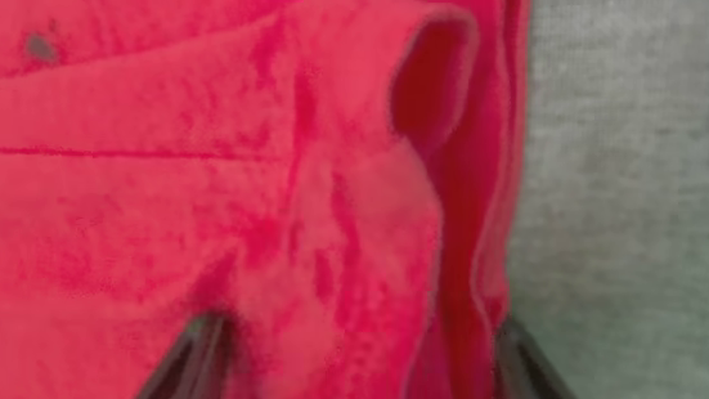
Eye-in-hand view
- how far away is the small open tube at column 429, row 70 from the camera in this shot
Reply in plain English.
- Approximately 8.9 centimetres.
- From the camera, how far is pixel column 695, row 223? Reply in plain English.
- It's roughly 7.9 centimetres from the lens.
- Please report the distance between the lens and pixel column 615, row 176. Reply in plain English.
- Roughly 8.2 centimetres from the viewpoint.
